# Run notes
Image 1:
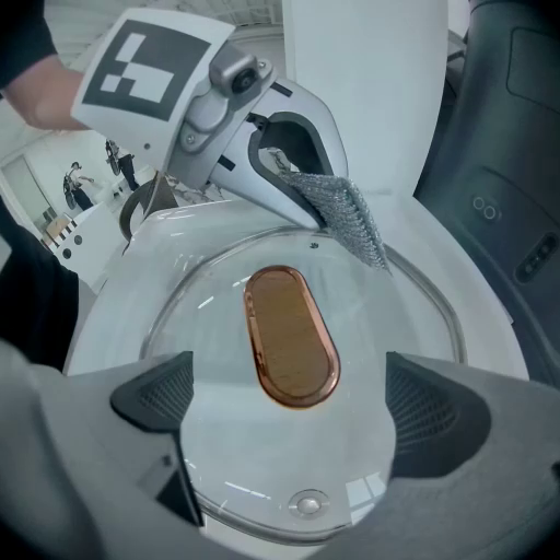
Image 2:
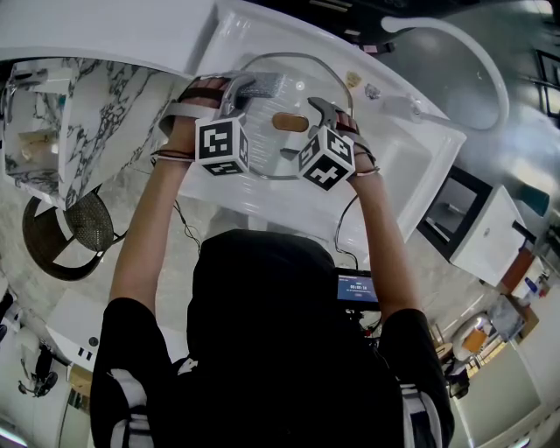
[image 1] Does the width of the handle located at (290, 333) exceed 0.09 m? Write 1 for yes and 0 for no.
0
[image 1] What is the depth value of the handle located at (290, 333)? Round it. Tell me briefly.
Around 0.07 m.
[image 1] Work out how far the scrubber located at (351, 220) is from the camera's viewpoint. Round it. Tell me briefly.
I'd say 0.11 m.
